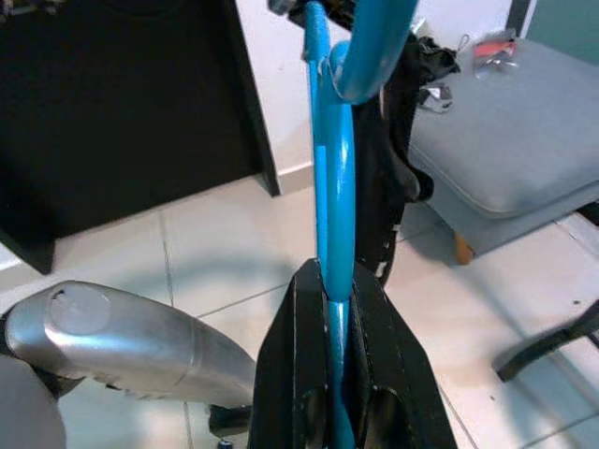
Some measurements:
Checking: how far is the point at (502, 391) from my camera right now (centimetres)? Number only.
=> 77.9
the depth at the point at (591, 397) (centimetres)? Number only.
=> 74.9
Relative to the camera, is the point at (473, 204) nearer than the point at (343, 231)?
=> no
